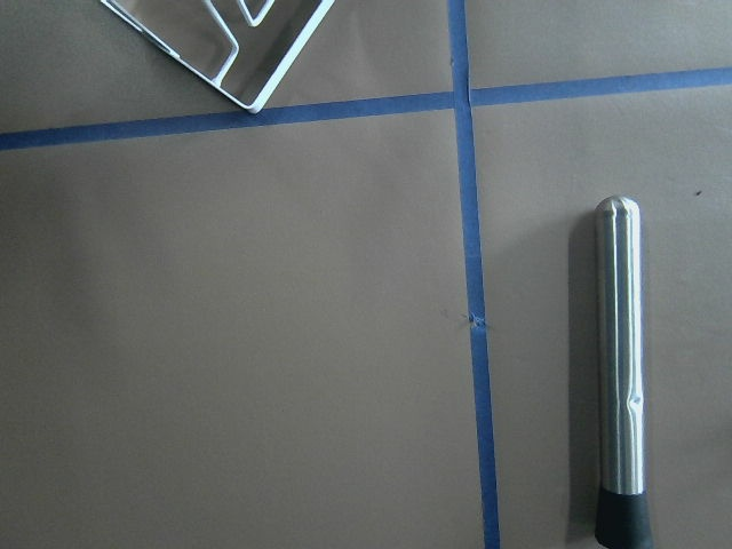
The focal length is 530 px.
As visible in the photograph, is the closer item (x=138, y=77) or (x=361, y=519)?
(x=138, y=77)

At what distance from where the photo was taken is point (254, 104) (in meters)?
0.312

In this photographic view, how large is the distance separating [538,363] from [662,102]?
17.2 centimetres

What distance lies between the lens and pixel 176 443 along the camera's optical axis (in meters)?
0.335

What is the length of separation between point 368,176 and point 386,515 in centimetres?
21.2

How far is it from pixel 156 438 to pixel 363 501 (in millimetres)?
136

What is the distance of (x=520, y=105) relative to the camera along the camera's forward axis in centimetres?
31.4

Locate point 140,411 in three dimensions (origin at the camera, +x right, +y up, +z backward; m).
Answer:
(-0.142, -0.084, -0.333)

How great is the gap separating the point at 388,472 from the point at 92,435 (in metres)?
0.188

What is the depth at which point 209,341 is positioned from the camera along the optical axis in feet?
1.079

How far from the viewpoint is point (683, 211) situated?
31.9cm

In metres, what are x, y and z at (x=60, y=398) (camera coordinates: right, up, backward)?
(-0.192, -0.076, -0.333)

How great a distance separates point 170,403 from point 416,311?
0.164 meters

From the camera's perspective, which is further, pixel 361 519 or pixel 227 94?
pixel 361 519

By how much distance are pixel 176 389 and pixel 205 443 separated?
0.126 ft

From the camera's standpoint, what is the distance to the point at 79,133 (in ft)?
1.045

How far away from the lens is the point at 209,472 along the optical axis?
0.336 m

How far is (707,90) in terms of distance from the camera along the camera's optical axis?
1.024 feet

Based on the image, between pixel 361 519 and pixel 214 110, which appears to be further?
pixel 361 519

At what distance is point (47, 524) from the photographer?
34.0 cm

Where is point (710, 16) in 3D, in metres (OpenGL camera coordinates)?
(0.201, 0.153, -0.308)
